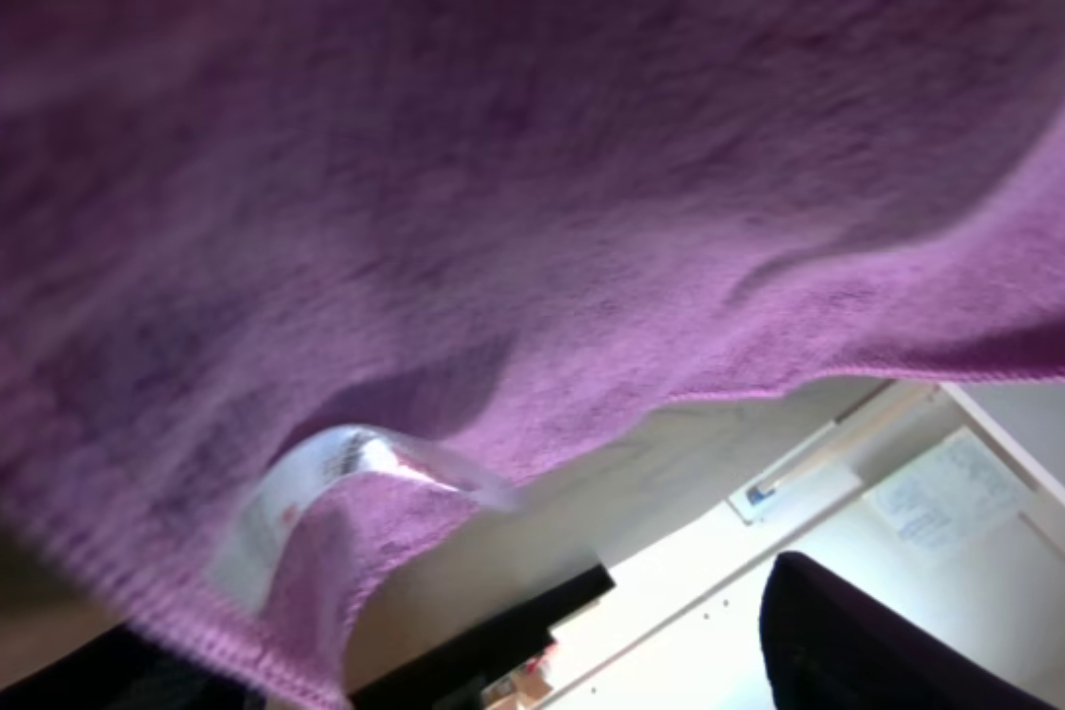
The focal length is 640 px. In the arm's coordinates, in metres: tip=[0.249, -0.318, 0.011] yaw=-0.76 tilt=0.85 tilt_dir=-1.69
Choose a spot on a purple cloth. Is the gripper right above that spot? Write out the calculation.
Purple cloth: pixel (468, 223)
Where the gripper would land: (443, 481)
Offset right in the picture ≈ 0.011 m
Offset up in the picture ≈ 0.054 m
Picture right, in the arm's axes = (cos(yaw), sin(yaw)) = (cos(-0.76), sin(-0.76)) = (0.725, -0.689)
Picture up, in the arm's axes = (-sin(yaw), cos(yaw)) = (0.689, 0.725)
Move = offset right * picture right + offset up * picture up = 0.011 * (0.725, -0.689) + 0.054 * (0.689, 0.725) = (0.045, 0.032) m
Target = tip + move = (0.249, -0.318) + (0.045, 0.032) = (0.294, -0.286) m
Distance to move = sqrt(0.045^2 + 0.032^2) = 0.055 m
Lined up (within 0.02 m)? 0.055 >= 0.02, so no
